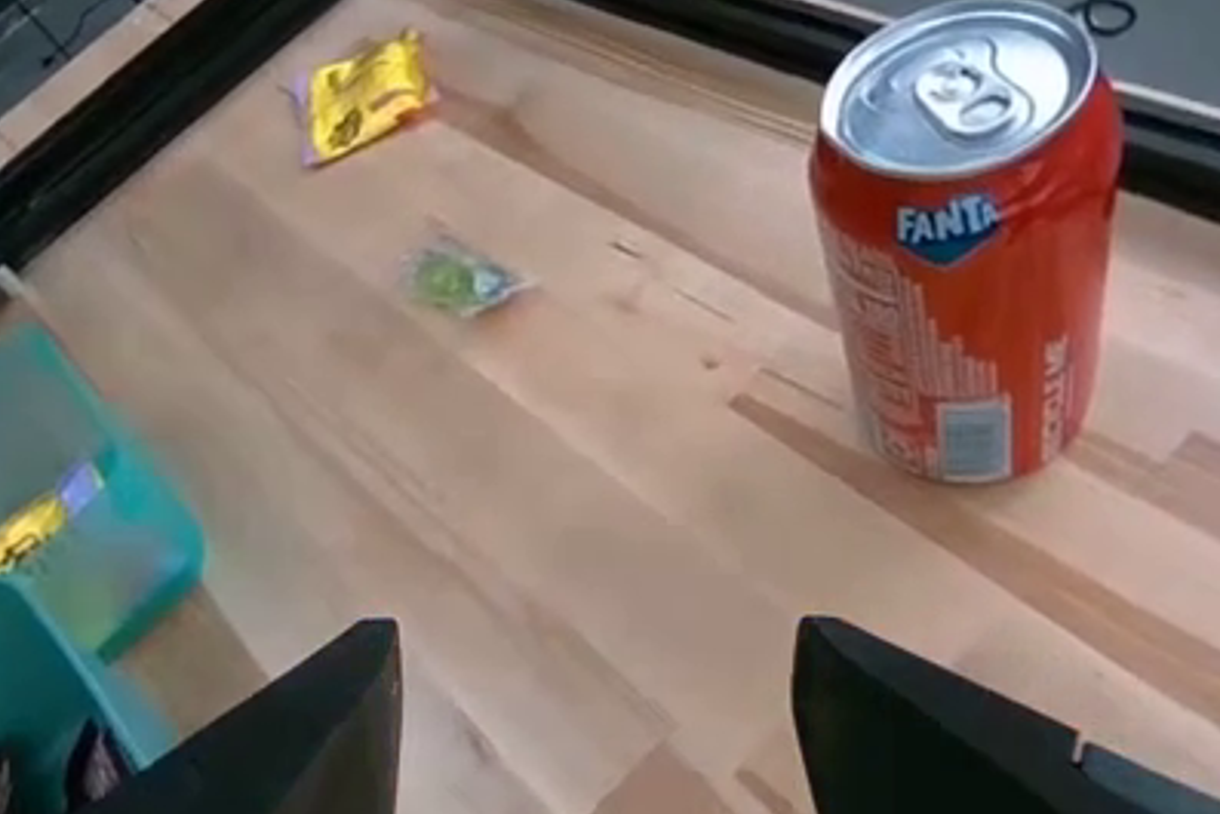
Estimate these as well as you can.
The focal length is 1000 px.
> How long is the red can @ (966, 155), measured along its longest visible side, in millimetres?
close to 125 mm
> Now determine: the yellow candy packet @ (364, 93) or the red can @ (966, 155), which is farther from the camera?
Looks like the yellow candy packet.
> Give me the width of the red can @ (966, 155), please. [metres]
0.061 m wide.
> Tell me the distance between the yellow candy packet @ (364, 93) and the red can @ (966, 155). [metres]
I get 0.395 m.
